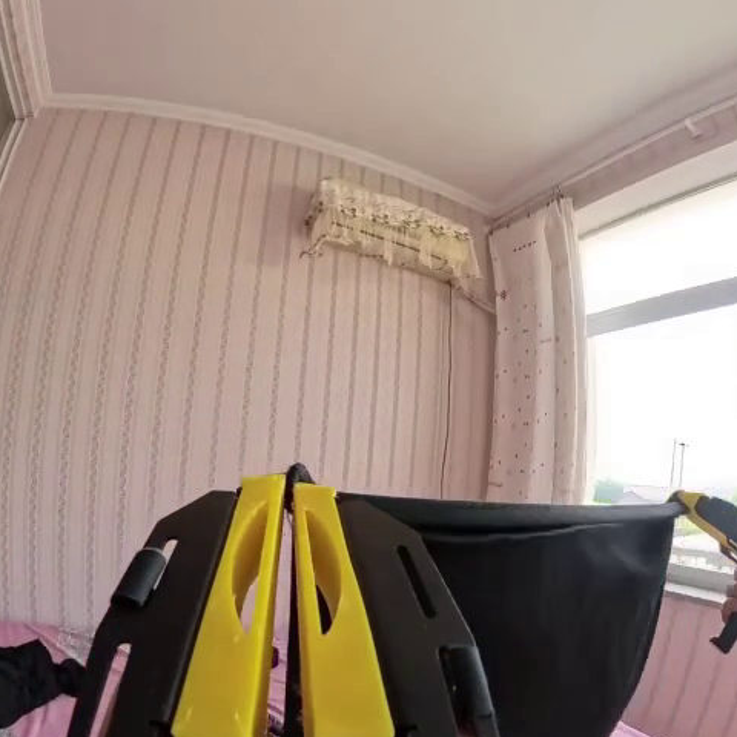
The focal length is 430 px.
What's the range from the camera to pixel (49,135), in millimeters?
1645

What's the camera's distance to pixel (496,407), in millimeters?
2574

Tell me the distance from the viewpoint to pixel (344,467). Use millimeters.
2065

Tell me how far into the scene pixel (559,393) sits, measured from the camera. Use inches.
87.8

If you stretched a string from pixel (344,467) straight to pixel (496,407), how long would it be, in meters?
1.058

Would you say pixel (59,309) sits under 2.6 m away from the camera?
Yes.

